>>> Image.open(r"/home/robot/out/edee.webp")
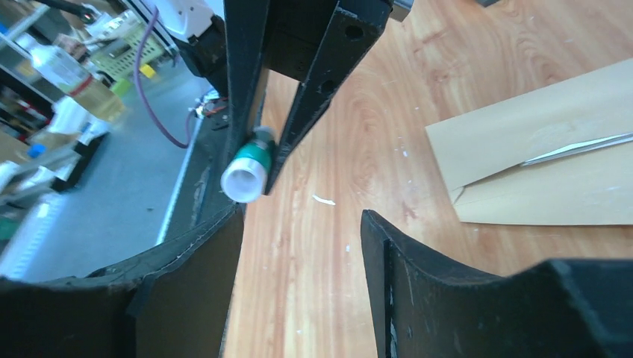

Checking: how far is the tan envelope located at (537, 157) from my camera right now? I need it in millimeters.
I'd estimate 289 millimeters.
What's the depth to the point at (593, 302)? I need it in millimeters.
The camera is 31 millimeters from the point at (593, 302).
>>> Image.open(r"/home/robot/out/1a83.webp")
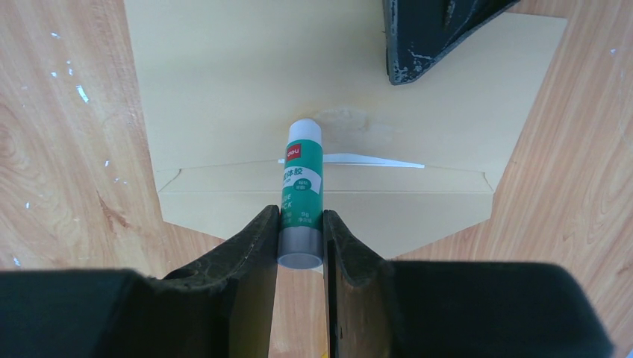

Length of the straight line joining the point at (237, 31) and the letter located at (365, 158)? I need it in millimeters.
approx 99 millimeters
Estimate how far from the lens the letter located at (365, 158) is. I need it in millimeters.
I'd estimate 194 millimeters.
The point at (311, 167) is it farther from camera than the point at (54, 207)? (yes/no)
No.
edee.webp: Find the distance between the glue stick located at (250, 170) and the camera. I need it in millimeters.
About 151 millimeters from the camera.
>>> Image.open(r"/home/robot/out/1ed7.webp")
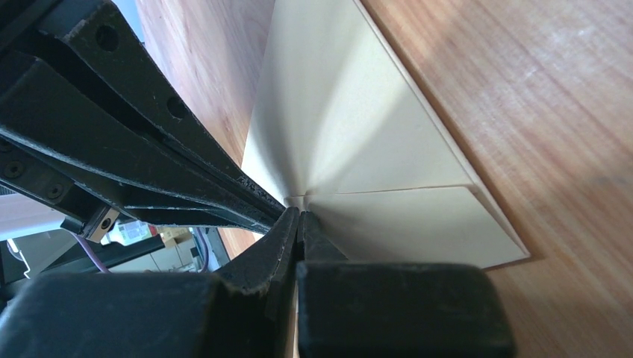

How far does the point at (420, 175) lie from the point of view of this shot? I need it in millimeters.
83 millimeters, roughly.
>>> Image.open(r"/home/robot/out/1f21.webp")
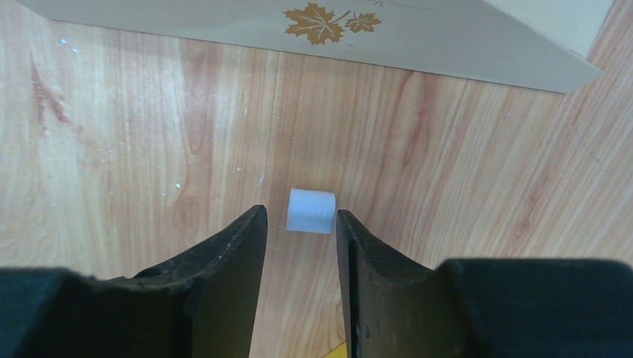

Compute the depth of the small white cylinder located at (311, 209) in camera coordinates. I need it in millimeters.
144 millimeters or so.
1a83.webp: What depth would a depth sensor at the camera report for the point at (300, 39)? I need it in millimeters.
The camera is 156 millimeters from the point at (300, 39).
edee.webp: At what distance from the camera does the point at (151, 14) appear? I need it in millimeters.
The camera is 792 millimeters from the point at (151, 14).
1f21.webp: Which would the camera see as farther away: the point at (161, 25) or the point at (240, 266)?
the point at (161, 25)
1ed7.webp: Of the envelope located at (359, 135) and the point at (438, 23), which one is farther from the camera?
The envelope located at (359, 135) is the farther one.
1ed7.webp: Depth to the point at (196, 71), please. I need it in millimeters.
Looks like 279 millimeters.
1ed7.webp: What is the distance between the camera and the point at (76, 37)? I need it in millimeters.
Its depth is about 92 millimeters.
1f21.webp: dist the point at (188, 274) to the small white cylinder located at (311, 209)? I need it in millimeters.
They're about 76 millimeters apart.
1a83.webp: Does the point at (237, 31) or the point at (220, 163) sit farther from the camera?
The point at (220, 163) is the farther one.
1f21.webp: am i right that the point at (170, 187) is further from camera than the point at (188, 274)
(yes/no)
Yes.
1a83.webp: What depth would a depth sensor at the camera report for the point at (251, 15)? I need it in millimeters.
I'd estimate 149 millimeters.
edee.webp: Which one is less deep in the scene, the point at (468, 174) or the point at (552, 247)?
That's the point at (552, 247).
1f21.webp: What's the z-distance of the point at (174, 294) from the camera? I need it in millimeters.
About 55 millimeters from the camera.
